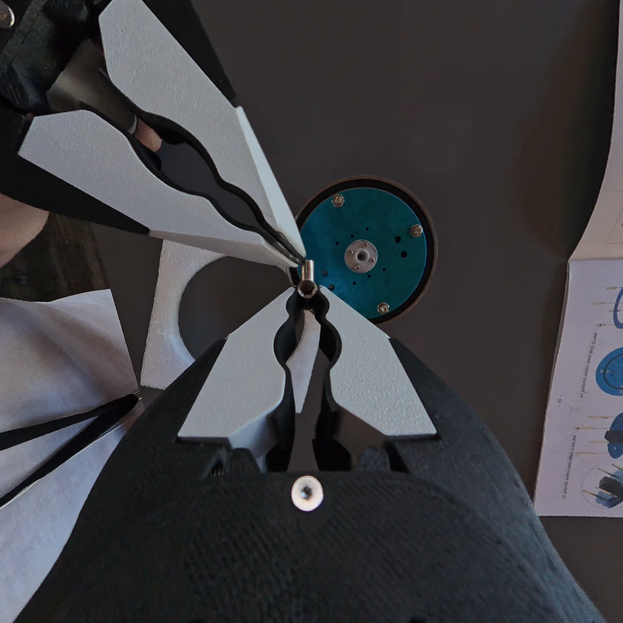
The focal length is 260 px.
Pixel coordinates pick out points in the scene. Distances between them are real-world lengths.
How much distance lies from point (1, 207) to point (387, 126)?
0.263 m

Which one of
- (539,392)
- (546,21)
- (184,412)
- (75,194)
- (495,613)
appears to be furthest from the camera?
(539,392)

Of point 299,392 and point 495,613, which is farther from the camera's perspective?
point 299,392

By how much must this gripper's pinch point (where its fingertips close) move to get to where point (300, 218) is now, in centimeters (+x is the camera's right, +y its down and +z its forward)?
(-0.5, -4.4, 0.7)

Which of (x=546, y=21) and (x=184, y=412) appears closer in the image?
(x=184, y=412)

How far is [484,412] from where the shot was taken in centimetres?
20.6

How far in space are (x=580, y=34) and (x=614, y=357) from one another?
0.686ft

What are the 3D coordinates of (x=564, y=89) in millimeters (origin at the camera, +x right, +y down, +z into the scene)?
(156, -137, 161)

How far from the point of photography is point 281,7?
161 mm

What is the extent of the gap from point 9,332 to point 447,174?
361 millimetres

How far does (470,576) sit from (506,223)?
0.202 meters

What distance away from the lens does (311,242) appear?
0.531 feet

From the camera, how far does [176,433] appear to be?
6.5 centimetres

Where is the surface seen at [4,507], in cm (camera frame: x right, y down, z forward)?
(-19.8, 12.7, 16.9)

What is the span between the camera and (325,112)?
171 millimetres

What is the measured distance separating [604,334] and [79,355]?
42.9 cm

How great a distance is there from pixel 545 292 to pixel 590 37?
0.498 feet

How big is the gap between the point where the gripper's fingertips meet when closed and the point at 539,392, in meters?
0.197

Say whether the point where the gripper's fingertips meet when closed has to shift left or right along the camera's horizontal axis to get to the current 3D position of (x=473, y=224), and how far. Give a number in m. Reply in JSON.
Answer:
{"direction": "right", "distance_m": 0.112}

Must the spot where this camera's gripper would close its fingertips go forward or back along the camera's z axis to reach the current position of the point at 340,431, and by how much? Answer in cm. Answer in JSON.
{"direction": "back", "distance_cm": 8.2}

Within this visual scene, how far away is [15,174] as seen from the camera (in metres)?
0.084

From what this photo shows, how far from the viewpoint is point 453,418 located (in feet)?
0.224

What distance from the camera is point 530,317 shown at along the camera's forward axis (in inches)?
7.46

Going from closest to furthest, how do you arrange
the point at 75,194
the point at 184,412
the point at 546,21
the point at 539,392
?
1. the point at 184,412
2. the point at 75,194
3. the point at 546,21
4. the point at 539,392

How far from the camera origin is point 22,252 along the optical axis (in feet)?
4.016

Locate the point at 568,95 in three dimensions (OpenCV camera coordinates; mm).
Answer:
(158, -133, 161)

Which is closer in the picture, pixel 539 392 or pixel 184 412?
pixel 184 412
